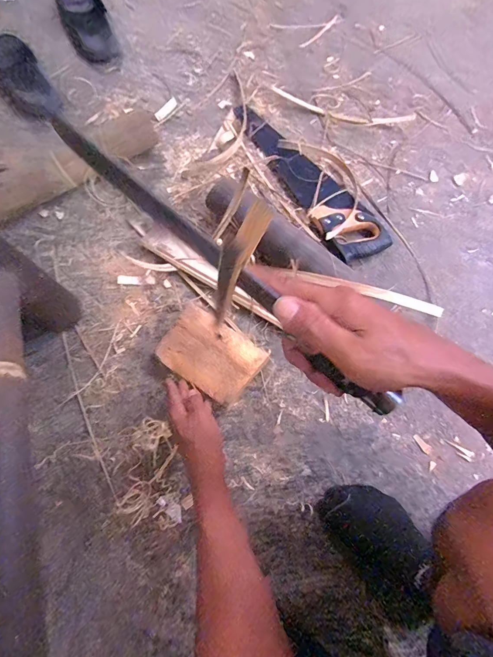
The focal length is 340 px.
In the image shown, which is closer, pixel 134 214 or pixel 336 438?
pixel 336 438

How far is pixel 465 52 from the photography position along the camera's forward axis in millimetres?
822

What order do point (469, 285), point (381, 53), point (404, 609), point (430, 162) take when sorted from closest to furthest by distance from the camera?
point (404, 609) < point (469, 285) < point (430, 162) < point (381, 53)

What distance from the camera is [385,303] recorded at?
565mm

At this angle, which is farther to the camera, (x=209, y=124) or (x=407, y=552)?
(x=209, y=124)

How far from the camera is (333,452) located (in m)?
0.56

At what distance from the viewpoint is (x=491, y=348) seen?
23.83 inches

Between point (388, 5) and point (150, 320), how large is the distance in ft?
3.32

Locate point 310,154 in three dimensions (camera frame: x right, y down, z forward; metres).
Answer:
(0.139, -0.372, 0.728)

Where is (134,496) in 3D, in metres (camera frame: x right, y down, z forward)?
(-0.178, 0.269, 0.535)

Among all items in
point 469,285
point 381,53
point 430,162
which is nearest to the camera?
point 469,285

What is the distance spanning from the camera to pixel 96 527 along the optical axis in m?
0.53

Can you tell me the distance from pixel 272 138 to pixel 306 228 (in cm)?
23.3

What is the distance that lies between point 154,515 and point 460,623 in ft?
1.54

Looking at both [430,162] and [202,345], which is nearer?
[202,345]

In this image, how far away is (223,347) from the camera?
1.888ft

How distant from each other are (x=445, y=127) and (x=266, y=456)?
0.82 meters

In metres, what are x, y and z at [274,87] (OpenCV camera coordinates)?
(0.065, -0.536, 0.765)

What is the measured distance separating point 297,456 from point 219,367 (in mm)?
202

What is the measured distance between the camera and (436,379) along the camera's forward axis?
23.3cm

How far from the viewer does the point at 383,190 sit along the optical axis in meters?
0.71

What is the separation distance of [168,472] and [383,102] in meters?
0.92

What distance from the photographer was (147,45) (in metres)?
0.85
